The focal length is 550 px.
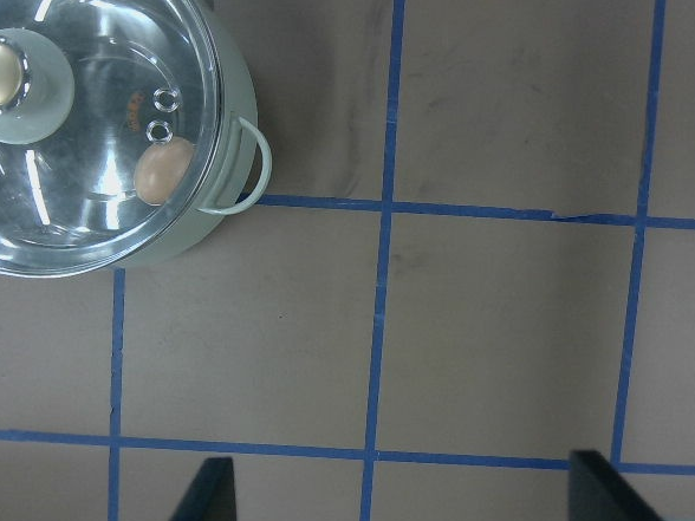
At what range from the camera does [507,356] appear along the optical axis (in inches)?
20.16

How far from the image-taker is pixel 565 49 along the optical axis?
485 mm

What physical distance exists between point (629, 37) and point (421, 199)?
236 mm

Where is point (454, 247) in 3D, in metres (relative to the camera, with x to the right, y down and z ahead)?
(0.099, -0.012, 0.504)

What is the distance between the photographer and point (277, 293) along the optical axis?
510 mm

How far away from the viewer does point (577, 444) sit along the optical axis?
519 millimetres

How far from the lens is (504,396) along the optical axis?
20.30 inches

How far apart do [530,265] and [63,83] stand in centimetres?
39.8

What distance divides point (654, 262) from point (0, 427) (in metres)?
0.637

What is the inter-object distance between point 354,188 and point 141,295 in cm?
22.1

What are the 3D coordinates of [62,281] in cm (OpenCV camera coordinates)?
(-26.5, 2.0, 51.2)

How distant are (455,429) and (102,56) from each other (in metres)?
0.450

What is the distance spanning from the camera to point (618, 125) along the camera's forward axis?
0.490 metres

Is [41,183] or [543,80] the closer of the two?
[41,183]

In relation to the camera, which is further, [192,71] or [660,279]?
[660,279]

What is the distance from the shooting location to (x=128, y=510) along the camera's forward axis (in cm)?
53.2

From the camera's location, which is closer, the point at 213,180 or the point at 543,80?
the point at 213,180

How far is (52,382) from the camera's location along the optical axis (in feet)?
1.710

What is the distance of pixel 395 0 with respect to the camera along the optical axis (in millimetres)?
484

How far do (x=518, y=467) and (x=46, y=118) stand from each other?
1.594ft

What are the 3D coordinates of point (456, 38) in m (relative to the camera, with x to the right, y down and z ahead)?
(0.098, -0.199, 0.486)

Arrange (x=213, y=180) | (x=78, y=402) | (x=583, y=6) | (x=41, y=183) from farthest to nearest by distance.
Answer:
(x=78, y=402) → (x=583, y=6) → (x=41, y=183) → (x=213, y=180)

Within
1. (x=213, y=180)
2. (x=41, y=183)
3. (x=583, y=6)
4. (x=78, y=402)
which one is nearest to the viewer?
(x=213, y=180)
